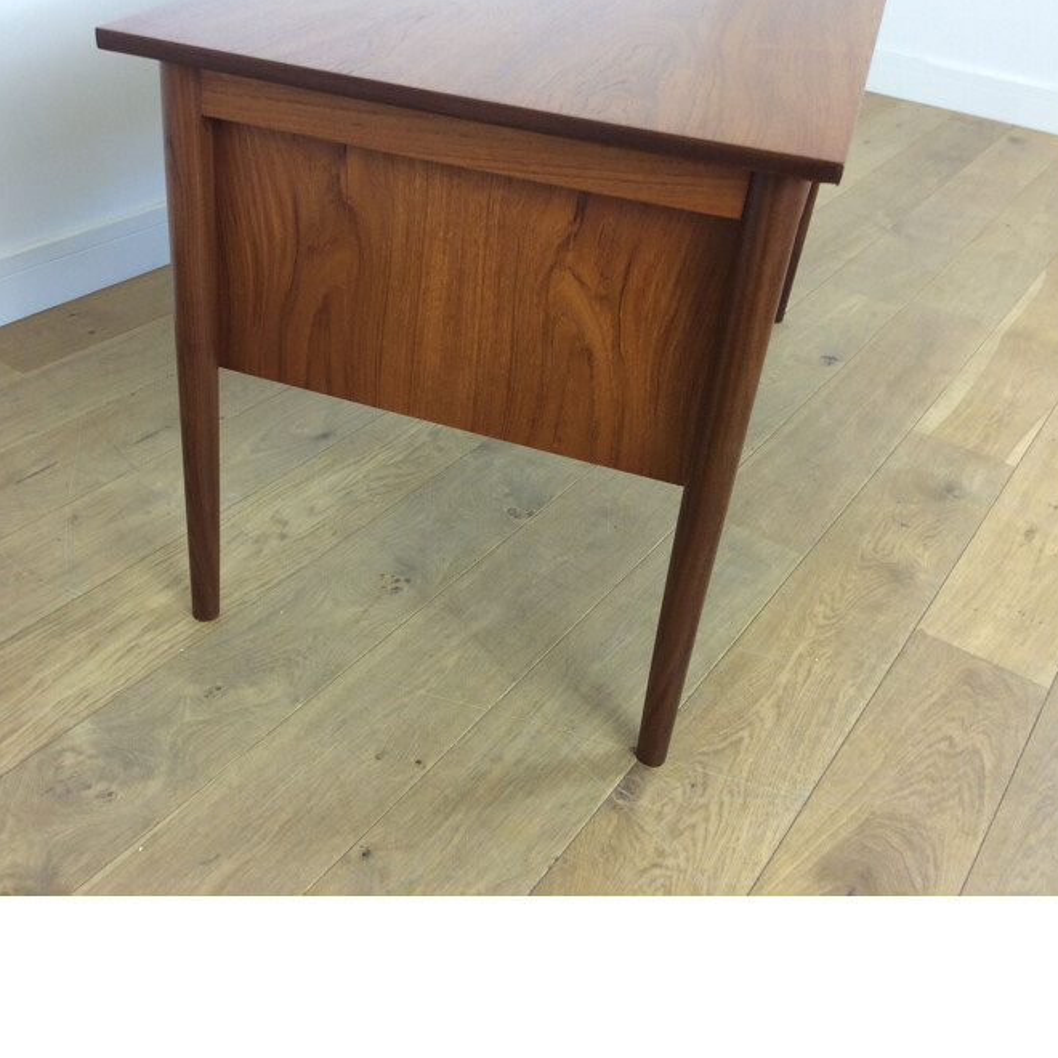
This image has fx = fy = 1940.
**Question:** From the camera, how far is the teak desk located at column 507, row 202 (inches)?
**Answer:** 70.7in.

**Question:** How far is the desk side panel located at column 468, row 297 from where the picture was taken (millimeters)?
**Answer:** 1867mm.

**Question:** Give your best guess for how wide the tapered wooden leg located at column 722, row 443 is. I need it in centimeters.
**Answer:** 4.1cm.

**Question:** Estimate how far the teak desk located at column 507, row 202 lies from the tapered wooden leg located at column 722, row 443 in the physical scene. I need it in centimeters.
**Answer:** 30.0cm.

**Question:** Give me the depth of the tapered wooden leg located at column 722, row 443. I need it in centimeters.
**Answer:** 181.2cm.

